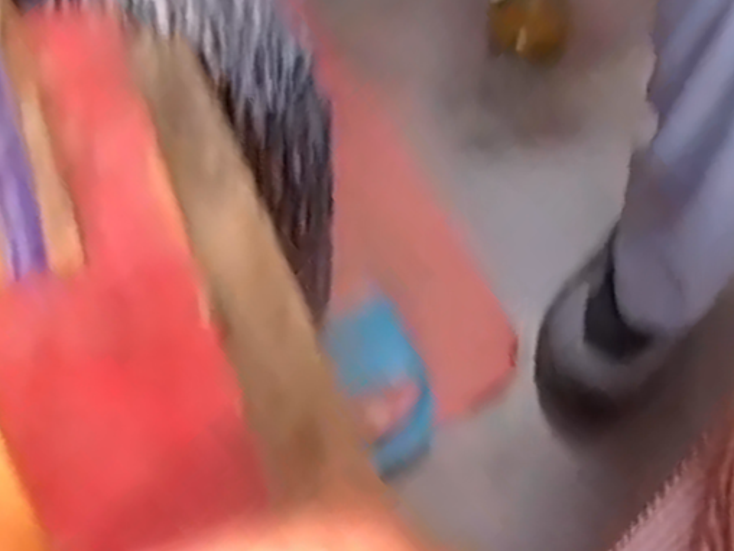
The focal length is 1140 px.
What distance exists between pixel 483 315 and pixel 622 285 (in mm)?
138

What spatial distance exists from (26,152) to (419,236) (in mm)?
645

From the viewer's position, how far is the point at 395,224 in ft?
3.467

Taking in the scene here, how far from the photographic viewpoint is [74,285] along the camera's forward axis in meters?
0.409

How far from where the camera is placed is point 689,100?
2.430 feet

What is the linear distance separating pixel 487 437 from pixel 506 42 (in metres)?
0.523

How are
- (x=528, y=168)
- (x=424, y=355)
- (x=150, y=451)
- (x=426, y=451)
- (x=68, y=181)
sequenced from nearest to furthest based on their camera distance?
1. (x=150, y=451)
2. (x=68, y=181)
3. (x=426, y=451)
4. (x=424, y=355)
5. (x=528, y=168)

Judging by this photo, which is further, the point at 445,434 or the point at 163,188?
the point at 445,434

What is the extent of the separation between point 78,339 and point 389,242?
2.177ft

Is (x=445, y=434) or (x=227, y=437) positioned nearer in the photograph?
(x=227, y=437)

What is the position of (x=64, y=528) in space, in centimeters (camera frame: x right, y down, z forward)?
(-8.9, 7.5, 34.0)

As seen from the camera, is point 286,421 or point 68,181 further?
point 68,181

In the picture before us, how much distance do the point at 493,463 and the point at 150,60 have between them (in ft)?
1.555

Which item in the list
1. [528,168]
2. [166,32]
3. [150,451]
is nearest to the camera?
[150,451]

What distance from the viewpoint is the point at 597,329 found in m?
0.904

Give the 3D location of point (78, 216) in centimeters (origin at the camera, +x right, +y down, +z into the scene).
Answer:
(-10.3, -2.1, 42.7)

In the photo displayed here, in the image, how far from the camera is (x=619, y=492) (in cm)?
89.1

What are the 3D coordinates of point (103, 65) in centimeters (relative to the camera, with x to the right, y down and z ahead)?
(-10.8, -8.6, 49.4)

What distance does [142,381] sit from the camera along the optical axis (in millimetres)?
381

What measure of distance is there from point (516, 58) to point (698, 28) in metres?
0.540

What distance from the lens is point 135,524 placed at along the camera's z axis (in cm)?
34.2

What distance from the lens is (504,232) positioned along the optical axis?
1043 millimetres

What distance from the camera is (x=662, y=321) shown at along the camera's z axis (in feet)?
2.903
